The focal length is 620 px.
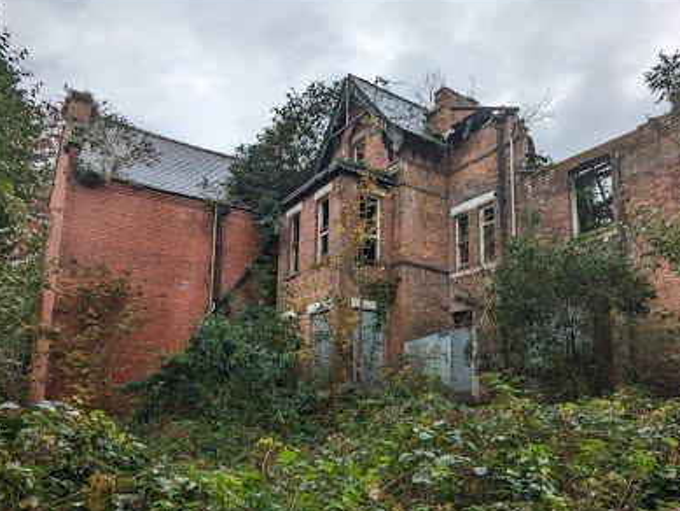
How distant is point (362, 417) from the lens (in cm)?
1039

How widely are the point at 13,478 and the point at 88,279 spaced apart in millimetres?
11636

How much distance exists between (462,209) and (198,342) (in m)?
6.78

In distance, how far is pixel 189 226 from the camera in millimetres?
16626

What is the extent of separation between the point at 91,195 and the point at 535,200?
10.2 m

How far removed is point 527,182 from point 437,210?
2444 mm

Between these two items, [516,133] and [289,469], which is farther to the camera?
[516,133]

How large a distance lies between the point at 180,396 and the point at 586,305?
788 cm

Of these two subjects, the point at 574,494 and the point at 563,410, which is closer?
the point at 574,494

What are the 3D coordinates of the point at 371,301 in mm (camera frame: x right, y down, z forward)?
(716, 1043, 13916)

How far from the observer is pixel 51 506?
11.6 feet

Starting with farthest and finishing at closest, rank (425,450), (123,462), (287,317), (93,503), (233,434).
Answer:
(287,317), (233,434), (425,450), (123,462), (93,503)

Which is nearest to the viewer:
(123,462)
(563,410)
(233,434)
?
(123,462)

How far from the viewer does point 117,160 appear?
52.4ft

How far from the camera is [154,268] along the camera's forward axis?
51.6 ft

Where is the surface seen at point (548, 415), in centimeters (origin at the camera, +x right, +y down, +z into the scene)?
(213, 163, 614)

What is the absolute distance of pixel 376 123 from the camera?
52.3 ft

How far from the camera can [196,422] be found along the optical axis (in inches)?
445

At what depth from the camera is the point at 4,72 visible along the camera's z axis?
384 inches

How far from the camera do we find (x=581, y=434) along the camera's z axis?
545 cm

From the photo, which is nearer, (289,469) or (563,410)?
(289,469)

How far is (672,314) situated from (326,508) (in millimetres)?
6267

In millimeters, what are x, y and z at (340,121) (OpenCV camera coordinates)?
(32, -3629, 17519)
